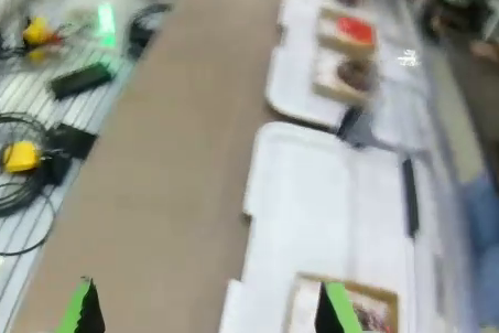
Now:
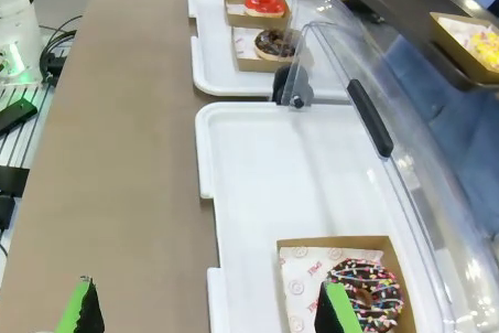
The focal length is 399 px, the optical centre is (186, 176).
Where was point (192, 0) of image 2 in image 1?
[285, 7]
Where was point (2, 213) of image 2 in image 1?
[58, 171]
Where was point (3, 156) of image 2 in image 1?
[70, 115]
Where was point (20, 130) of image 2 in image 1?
[91, 93]
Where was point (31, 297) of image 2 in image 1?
[67, 264]
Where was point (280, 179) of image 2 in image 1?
[319, 213]
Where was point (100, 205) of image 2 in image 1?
[150, 195]
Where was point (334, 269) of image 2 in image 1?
hidden
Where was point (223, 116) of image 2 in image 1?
[283, 137]
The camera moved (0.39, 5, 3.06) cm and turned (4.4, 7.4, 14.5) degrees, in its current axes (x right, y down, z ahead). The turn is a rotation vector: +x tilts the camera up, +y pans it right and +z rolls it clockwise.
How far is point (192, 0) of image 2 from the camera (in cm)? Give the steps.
Match in image 1: (285, 7)
Lens distortion: too large to triangulate
Estimated depth ≈ 84.8 cm
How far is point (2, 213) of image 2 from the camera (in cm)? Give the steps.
Match in image 1: (58, 171)
Lens distortion: too large to triangulate
Estimated depth ≈ 64.7 cm
